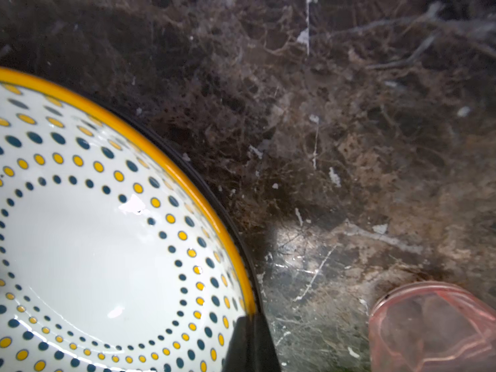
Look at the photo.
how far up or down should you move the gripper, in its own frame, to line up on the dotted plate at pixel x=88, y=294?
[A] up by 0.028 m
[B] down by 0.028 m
[B]
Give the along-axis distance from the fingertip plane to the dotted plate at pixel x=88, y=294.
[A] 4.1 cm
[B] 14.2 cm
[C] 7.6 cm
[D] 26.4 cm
[A]
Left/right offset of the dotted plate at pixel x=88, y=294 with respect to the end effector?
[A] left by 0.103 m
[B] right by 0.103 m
[A]
